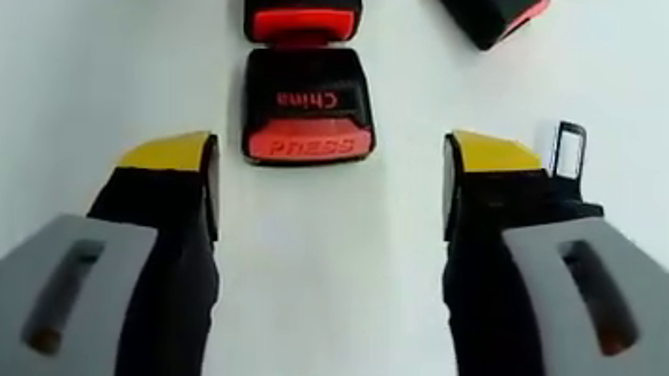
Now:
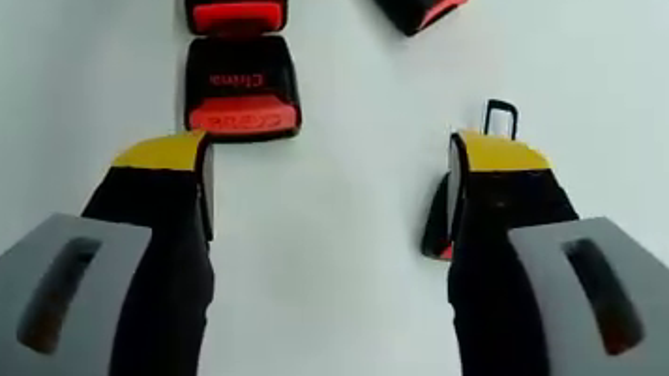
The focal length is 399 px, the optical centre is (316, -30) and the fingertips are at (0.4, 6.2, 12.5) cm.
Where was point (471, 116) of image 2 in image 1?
[541, 136]
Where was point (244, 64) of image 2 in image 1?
[313, 82]
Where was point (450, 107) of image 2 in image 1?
[522, 126]
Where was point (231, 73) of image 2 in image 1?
[300, 92]
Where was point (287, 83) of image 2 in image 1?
[361, 103]
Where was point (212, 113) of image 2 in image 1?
[277, 136]
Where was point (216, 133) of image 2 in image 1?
[278, 158]
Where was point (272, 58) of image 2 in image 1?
[345, 76]
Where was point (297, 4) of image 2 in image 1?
[368, 9]
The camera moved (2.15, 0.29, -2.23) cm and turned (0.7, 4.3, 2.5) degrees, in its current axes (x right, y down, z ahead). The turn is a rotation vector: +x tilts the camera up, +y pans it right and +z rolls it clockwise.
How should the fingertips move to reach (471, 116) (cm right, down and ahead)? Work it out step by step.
Same point in image 1: (541, 136)
Lens distortion: too large to triangulate
Depth ≈ 19.9 cm
Right of the camera ≈ 8.6 cm
Down from the camera ≈ 8.1 cm
Offset = (right, down, depth) - fingertips = (8.6, 8.1, 19.9) - (0.4, 6.2, 12.5) = (8.2, 1.9, 7.4) cm
Between the fingers? no
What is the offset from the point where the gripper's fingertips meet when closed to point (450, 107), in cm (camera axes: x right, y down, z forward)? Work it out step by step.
Same point in image 1: (522, 126)
Lens distortion: too large to triangulate
Depth ≈ 20.1 cm
Right of the camera ≈ 7.4 cm
Down from the camera ≈ 7.5 cm
Offset = (right, down, depth) - fingertips = (7.4, 7.5, 20.1) - (0.4, 6.2, 12.5) = (7.0, 1.3, 7.6) cm
Between the fingers? no
